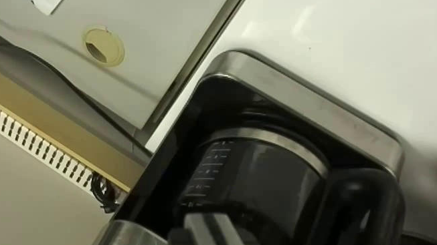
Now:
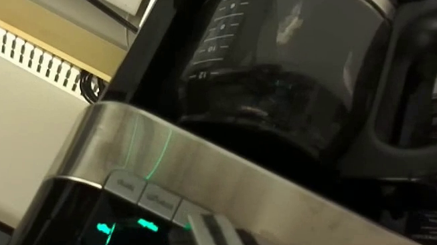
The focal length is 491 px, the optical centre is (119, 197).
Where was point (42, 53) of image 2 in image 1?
[60, 152]
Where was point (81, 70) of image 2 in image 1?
[93, 171]
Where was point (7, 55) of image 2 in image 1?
[27, 148]
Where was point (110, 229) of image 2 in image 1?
out of view
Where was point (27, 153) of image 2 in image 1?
[37, 234]
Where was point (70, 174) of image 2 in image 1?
out of view
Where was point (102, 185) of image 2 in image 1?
out of view
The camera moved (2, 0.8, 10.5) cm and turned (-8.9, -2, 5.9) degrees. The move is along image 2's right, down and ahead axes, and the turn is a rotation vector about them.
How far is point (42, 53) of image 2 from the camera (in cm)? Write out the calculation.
Same point in image 1: (60, 152)
Lens distortion: small
Without the rotation = (60, 152) rotated by (8.9, 2, -5.9) degrees = (68, 79)
Parallax in x = 68 − 42 = 26 px
Pixels from centre = 68 − 119 = -51 px
Depth = (focal length × move right − pixels from centre × move ahead) ÷ parallax = (491 × 2 − (-51) × 10.5) ÷ 26 = (982 − (-535.5)) ÷ 26 = 1517.5 ÷ 26 = 58.4 cm
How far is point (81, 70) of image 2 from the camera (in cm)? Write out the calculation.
Same point in image 1: (93, 171)
Lens distortion: small
Without the rotation = (93, 171) rotated by (8.9, 2, -5.9) degrees = (103, 95)
Parallax in y = 95 − 70 = 25 px
Pixels from centre = 95 − 197 = -102 px
Depth = (focal length × move down − pixels from centre × move ahead) ÷ parallax = (491 × 0.8 − (-102) × 10.5) ÷ 25 = (392.8 − (-1071)) ÷ 25 = 1463.8 ÷ 25 = 58.6 cm
